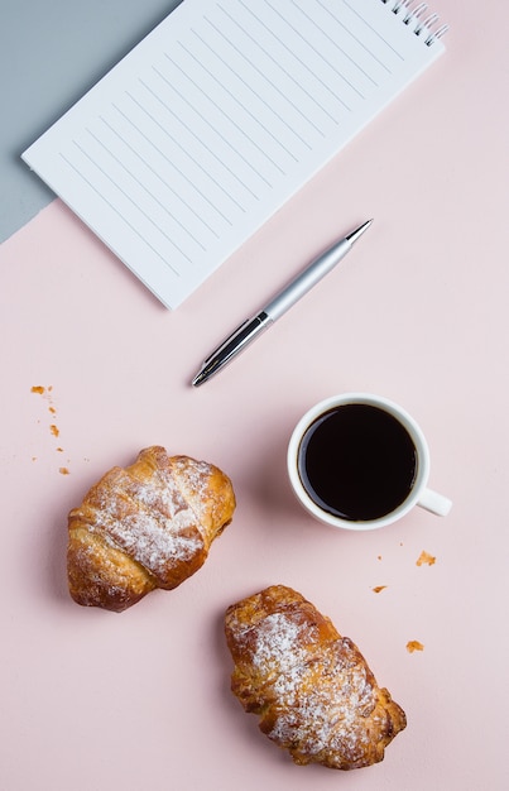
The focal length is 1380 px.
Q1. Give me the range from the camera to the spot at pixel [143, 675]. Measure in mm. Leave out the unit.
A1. 806

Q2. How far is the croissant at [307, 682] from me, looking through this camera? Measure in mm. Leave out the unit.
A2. 760

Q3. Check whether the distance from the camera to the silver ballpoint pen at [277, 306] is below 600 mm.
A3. No.

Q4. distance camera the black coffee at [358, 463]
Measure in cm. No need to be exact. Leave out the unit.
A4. 77

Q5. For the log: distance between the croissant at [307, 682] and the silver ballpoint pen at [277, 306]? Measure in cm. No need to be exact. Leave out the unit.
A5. 22

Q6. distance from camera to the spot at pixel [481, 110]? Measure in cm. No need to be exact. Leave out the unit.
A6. 83

